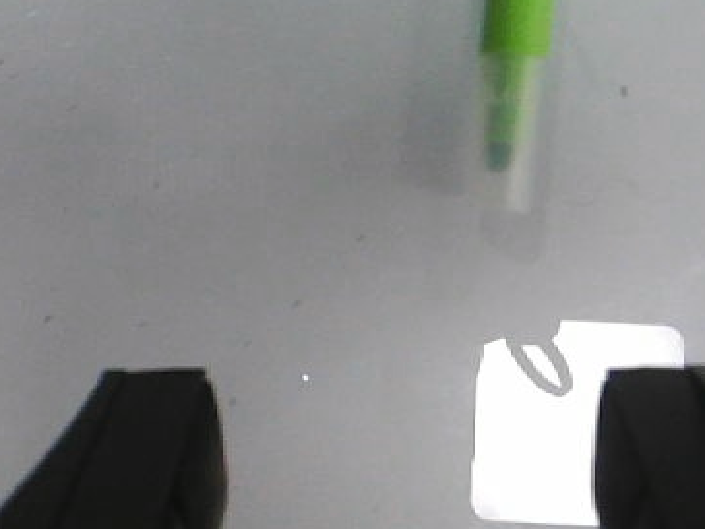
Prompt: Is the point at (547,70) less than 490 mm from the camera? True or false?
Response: true

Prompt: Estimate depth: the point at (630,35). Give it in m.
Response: 0.226 m

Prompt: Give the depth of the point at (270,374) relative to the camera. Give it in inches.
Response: 9.4 in

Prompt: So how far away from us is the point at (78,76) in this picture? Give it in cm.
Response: 23.3 cm

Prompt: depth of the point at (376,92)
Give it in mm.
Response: 230 mm

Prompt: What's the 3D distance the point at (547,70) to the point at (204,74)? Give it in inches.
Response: 3.3 in

